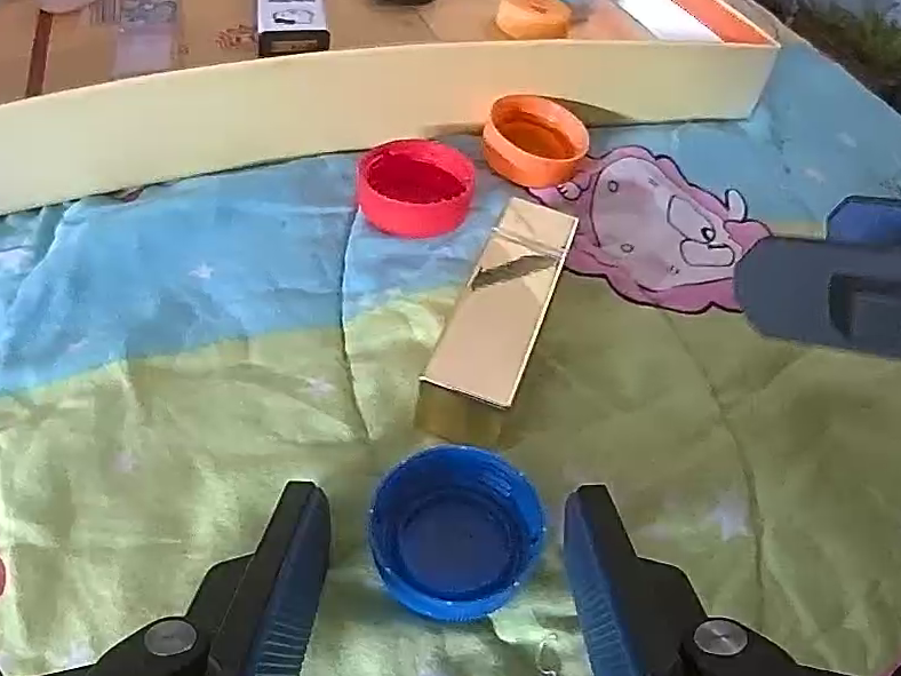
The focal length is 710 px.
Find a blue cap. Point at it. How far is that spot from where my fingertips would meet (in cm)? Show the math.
Where the fingertips would meet: pixel (452, 504), depth ≈ 13.1 cm
Blue cap: pixel (459, 548), depth ≈ 12.3 cm
Ahead = object depth - fingertip depth = 12.3 - 13.1 = -0.8 cm
Right of the fingertips ≈ 0.1 cm
Down from the fingertips ≈ 0.6 cm
Distance = √(ahead² + right² + down²) = √((-0.8)² + 0.1² + 0.6²) = 1.0 cm
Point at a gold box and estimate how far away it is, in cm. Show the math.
Pixel: (497, 338)
Opposite edges: (454, 307), (538, 340)
Apparent span = √((538 - 454)² + (340 - 307)²) = 90 px
True span ≈ 1.8 cm
Depth = focal length · true span / apparent span = 710 · 1.8 / 90 = 14.2 cm
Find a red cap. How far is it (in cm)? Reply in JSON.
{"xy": [415, 188], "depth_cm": 19.0}
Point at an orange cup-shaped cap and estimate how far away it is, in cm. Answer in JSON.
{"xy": [535, 141], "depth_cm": 20.8}
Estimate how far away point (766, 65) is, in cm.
23.7
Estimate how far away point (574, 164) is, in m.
0.20
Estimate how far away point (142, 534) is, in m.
0.12
